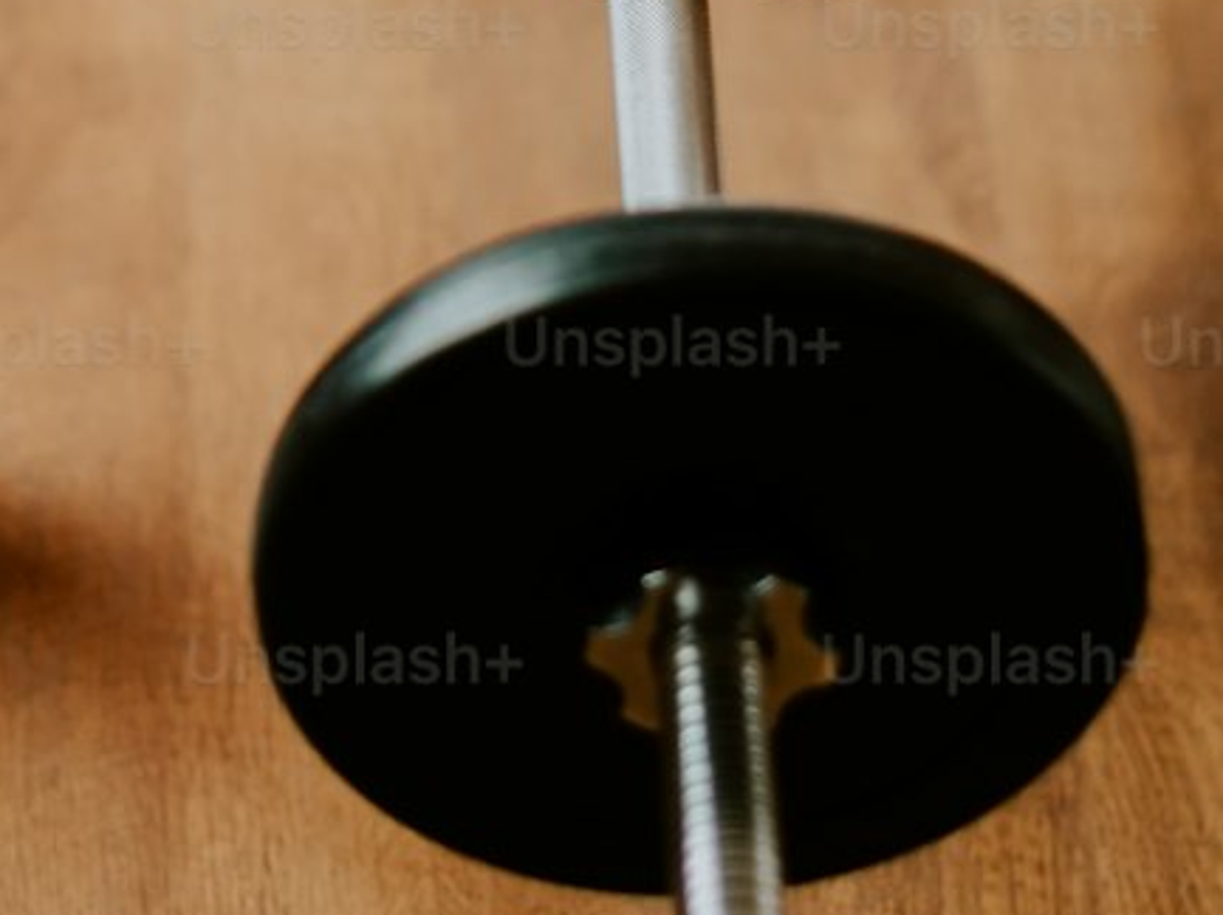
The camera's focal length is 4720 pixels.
- the black weight plate at (701, 464) width (centimeters): 25
- the barbell at (659, 382) distance from lens (centimeters): 133
